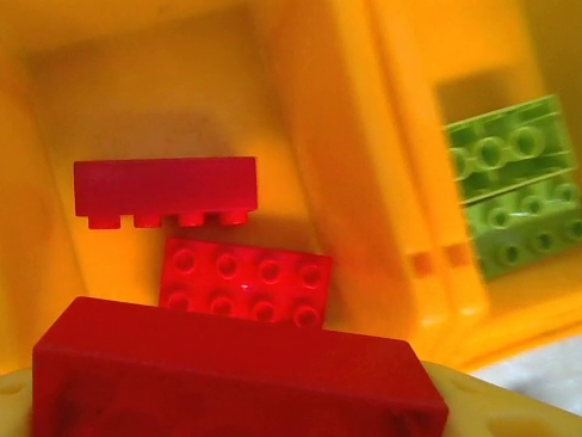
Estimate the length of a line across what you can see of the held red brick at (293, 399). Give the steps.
Physical size ≈ 6.0 cm
Edge pixels: (32, 399), (443, 399)
Apparent size = 443 - 32 = 411 px
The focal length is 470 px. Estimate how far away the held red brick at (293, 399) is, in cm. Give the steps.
Distance = focal length · physical size / apparent size = 470 · 6.0 / 411 = 6.9 cm
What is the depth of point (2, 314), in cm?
11.7
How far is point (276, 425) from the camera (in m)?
0.067
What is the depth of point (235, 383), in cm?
6.6
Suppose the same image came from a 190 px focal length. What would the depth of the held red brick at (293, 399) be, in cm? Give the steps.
Distance = focal length · physical size / apparent size = 190 · 6.0 / 411 = 2.8 cm
